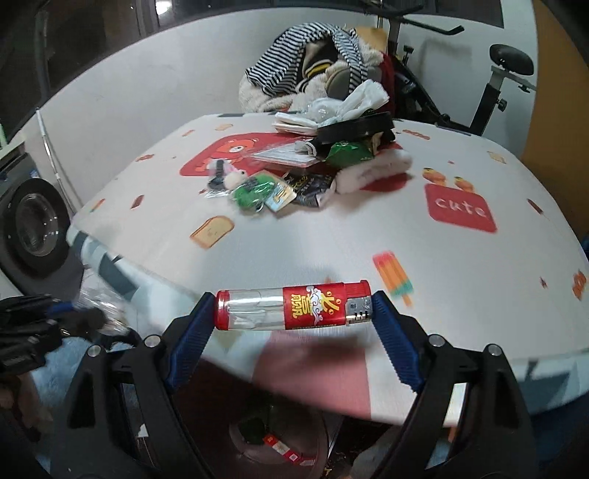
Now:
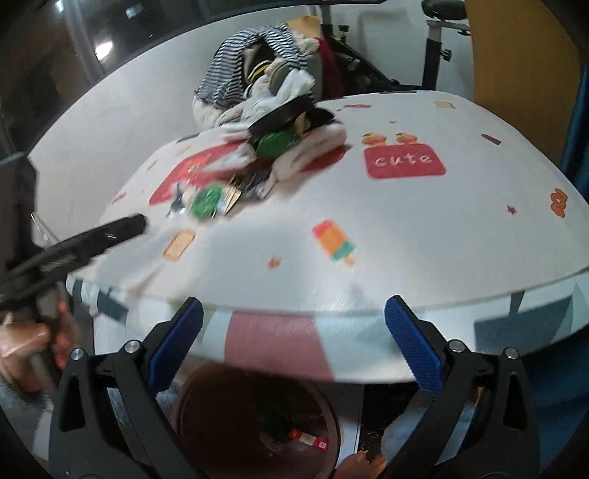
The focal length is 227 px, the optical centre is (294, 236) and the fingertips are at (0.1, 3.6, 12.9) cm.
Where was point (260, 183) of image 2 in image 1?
[320, 190]
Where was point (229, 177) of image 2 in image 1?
[282, 173]
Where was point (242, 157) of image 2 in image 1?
[300, 156]
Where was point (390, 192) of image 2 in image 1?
[448, 238]
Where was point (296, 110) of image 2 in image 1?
[376, 126]
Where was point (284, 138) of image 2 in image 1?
[360, 151]
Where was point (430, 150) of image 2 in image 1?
[484, 203]
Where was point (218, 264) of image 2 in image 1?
[261, 267]
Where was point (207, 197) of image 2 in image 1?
[258, 188]
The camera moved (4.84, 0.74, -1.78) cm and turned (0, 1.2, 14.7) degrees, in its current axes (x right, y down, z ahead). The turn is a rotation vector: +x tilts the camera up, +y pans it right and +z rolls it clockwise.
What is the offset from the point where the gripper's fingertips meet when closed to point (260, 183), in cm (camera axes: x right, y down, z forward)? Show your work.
In image 1: (320, 190)
Lens distortion: small
Corrected for the turn = (320, 190) rotated by (0, -1.2, -14.7) degrees = (303, 186)
Parallax in x = 303 - 260 = 43 px
Pixels from centre = 303 - 294 = 9 px
Depth = (focal length × move right - pixels from centre × move ahead) / parallax = (227 × 4.84 - 9 × (-1.78)) / 43 = (1098.68 - (-16.02)) / 43 = 1114.7 / 43 = 25.9 cm
Right of the camera ≈ -4.0 cm
Down from the camera ≈ -6.2 cm
From the fingertips = (right, down, depth) - fingertips = (-4.0, -6.2, 25.9) - (0.1, 3.6, 12.9) = (-4.1, -9.8, 13.0) cm
Between the fingers? no
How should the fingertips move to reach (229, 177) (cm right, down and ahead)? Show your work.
In image 1: (282, 173)
Lens distortion: too large to triangulate
Depth by eye ≈ 28.8 cm
Right of the camera ≈ -8.8 cm
Down from the camera ≈ -7.8 cm
From the fingertips = (right, down, depth) - fingertips = (-8.8, -7.8, 28.8) - (0.1, 3.6, 12.9) = (-8.9, -11.4, 15.9) cm
Between the fingers? no
